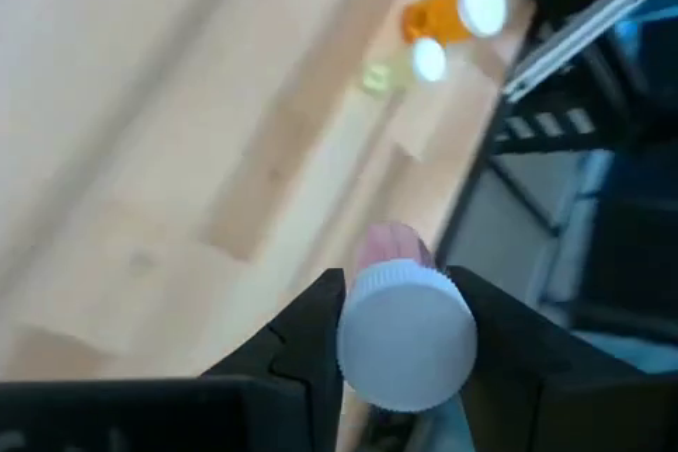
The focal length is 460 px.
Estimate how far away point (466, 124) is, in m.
0.402
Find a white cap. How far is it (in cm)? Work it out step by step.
Position in the image: (406, 339)
Endpoints: (407, 260), (407, 410)
Size in the image = 410 - 260 = 150 px
Real size ≈ 2.7 cm
Depth = focal length * real size / size in the image = 460 * 2.7 / 150 = 8.3 cm
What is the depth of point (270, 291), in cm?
29.3
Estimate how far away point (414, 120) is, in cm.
36.4
